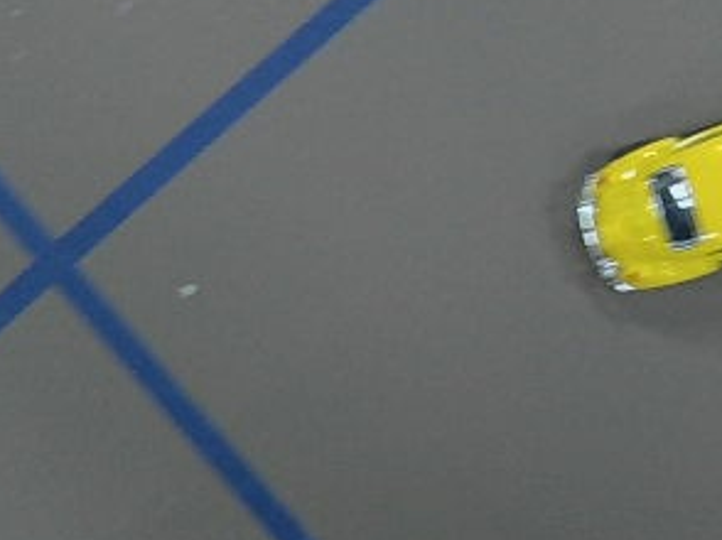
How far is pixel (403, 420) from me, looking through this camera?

~0.372m

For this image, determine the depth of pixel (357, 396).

~0.371m

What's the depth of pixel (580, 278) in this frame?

~0.377m

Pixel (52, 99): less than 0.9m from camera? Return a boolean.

true

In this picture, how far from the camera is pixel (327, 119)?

~0.374m

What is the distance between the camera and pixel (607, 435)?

~0.376m

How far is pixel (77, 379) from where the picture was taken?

~0.364m

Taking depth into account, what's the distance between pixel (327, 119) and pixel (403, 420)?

~0.102m

